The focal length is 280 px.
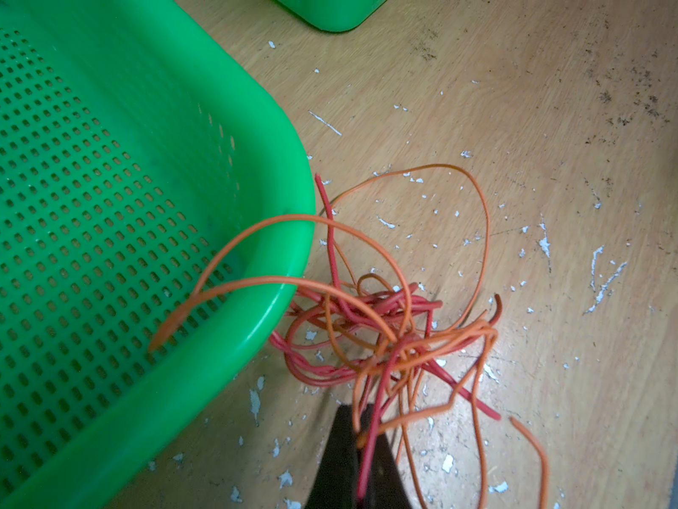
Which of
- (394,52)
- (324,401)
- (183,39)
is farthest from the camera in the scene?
(394,52)

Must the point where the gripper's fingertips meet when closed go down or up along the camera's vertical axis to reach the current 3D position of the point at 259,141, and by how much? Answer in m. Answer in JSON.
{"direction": "up", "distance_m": 0.089}

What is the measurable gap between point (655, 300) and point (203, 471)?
1.016ft

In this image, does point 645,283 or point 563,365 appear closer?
point 563,365

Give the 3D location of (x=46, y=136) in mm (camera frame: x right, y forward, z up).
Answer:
(-185, 191, 70)

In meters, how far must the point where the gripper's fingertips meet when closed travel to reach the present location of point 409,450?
0.085

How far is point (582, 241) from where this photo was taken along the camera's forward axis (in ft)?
0.670

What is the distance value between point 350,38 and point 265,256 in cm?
23.8

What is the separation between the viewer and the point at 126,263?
0.560 feet

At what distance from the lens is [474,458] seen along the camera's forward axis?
15.6 cm

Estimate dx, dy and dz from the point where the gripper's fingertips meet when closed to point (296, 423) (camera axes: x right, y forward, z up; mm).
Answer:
(-28, 62, -35)

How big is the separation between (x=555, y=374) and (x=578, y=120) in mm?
207

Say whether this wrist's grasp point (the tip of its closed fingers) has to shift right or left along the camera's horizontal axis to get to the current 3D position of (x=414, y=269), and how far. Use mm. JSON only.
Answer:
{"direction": "right", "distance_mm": 46}

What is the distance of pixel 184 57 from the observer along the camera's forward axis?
10.9cm

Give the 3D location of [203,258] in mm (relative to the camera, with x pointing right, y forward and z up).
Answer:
(-81, 176, -3)

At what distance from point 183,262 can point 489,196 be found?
0.214 metres

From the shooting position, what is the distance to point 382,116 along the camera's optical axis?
0.742 feet

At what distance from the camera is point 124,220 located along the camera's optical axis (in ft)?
0.585

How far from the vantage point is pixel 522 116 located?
0.778ft

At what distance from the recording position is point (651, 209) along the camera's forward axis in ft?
0.713

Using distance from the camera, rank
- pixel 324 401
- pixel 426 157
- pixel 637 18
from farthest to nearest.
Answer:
pixel 637 18 > pixel 426 157 > pixel 324 401

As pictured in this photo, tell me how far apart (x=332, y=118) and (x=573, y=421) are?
0.250 meters

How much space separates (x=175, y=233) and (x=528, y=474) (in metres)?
0.245

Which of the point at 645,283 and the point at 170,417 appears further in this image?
the point at 645,283

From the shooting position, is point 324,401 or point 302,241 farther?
point 324,401

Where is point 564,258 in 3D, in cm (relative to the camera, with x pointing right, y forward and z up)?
(16.4, 19.9, -0.3)

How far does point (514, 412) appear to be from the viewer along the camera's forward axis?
0.542ft
